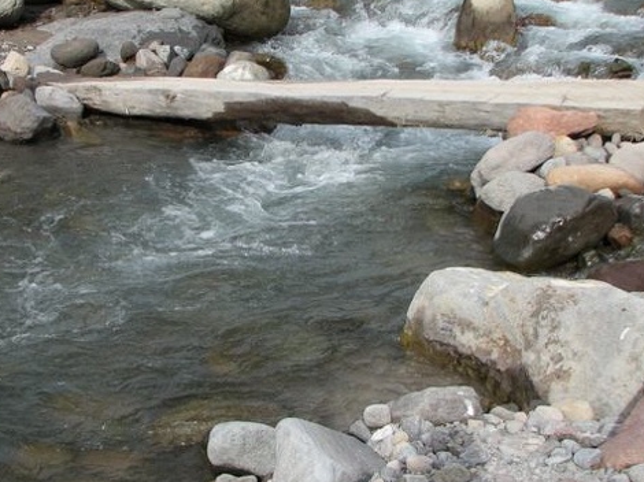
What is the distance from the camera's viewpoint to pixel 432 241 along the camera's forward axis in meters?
6.58

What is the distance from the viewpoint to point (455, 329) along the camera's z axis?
4.97m

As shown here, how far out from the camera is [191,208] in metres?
7.02

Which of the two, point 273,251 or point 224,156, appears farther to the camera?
point 224,156

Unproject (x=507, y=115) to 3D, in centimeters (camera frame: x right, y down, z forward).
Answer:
(151, -102, 773)

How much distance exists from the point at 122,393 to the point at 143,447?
0.48 meters

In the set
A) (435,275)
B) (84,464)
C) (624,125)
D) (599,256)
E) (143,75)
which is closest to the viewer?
(84,464)

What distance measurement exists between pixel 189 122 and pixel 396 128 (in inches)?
72.8

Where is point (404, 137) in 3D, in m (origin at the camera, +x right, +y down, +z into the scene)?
(0.73, -0.91, 8.34)

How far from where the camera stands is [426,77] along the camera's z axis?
9442mm

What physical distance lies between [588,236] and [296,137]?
2.97 metres

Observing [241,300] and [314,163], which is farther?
[314,163]

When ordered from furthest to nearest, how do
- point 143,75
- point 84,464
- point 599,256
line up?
1. point 143,75
2. point 599,256
3. point 84,464

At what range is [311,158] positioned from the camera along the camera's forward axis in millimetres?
7958

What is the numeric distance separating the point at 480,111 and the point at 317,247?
7.05 ft

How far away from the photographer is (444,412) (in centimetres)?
448

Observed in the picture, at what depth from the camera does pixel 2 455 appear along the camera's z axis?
4468 mm

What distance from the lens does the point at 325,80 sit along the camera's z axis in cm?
919

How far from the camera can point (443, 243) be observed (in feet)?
21.5

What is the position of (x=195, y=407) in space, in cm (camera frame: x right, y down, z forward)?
(-65, 84, 482)

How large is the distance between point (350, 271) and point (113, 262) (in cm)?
157

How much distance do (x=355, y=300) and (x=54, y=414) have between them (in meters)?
1.95

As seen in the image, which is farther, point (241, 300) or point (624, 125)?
point (624, 125)
